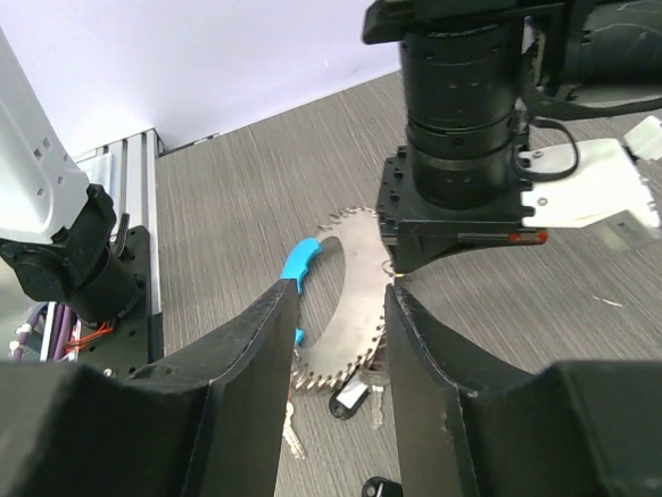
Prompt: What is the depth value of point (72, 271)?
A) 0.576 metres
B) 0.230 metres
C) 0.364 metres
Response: C

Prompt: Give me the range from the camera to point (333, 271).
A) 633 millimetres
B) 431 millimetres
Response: B

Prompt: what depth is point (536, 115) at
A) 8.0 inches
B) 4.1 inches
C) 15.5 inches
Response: A

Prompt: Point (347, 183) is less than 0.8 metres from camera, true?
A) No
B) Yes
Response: B

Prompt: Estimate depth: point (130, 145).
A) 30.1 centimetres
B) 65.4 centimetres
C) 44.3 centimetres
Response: B

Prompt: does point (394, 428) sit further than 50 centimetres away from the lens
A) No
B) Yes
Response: A

